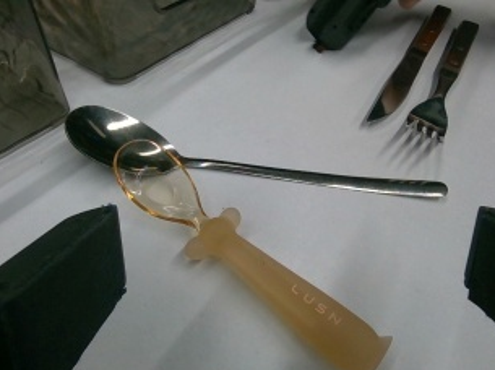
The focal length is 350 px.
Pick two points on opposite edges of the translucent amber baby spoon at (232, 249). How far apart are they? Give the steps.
Physical span ~ 12.9 cm
Edge pixels: (117, 152), (373, 368)
Span in pixels = sqrt((373 - 117)**2 + (368 - 152)**2) = 335 px
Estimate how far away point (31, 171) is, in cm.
16.0
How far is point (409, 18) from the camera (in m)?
0.319
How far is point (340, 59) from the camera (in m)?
0.257
